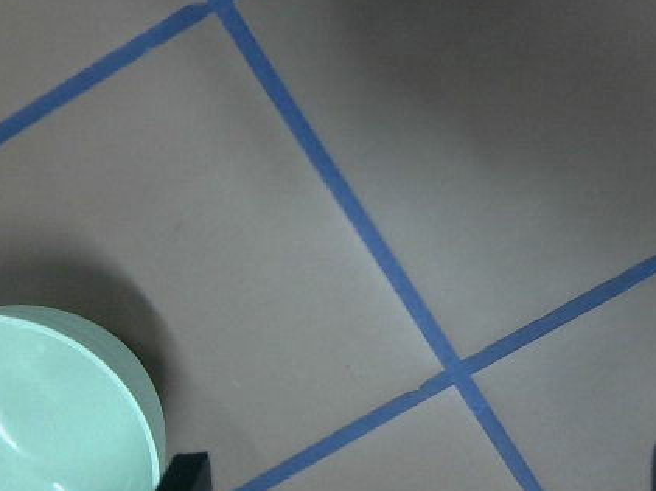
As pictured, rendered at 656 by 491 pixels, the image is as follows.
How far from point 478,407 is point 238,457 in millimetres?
135

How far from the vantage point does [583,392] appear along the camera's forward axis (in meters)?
0.390

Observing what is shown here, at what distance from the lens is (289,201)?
0.377m

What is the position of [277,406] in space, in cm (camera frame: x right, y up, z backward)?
(-2.7, -8.8, -40.3)

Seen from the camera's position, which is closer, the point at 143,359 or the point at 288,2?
the point at 288,2

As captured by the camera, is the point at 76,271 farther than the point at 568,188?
Yes

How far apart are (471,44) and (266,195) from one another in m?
0.130

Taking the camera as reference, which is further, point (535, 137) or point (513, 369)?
point (513, 369)

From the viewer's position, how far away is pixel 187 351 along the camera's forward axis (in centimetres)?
39.9

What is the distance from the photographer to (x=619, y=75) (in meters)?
0.352

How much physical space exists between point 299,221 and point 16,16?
175mm

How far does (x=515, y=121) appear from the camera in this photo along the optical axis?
1.184 feet

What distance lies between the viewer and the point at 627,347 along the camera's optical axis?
1.257ft

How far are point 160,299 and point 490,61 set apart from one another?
0.698 ft

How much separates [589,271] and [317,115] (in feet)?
0.541

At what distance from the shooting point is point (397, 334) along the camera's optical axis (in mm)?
389

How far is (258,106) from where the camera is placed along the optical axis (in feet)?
1.206

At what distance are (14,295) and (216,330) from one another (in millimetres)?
109

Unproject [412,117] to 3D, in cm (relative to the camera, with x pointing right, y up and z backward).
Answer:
(4.3, 6.6, -36.4)

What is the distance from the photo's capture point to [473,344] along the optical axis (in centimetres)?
38.8

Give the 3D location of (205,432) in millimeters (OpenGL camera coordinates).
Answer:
(-67, -103, -409)
